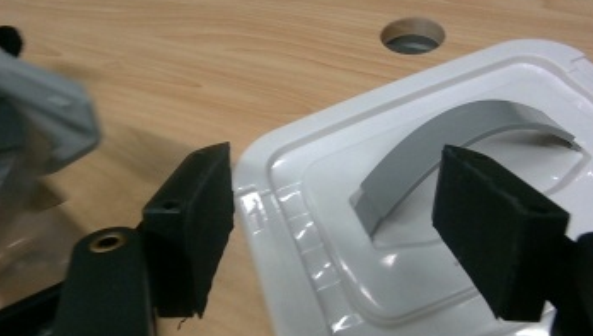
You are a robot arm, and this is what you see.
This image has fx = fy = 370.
The 3D distance between point 179,2 and the white lid seen at 384,283 comes to 351 millimeters.
The camera is separated from the wooden table seen at 195,45 by 332 millimeters.
As the crow flies, point 178,87 to the wooden table seen at 195,45 is 57 millimeters.
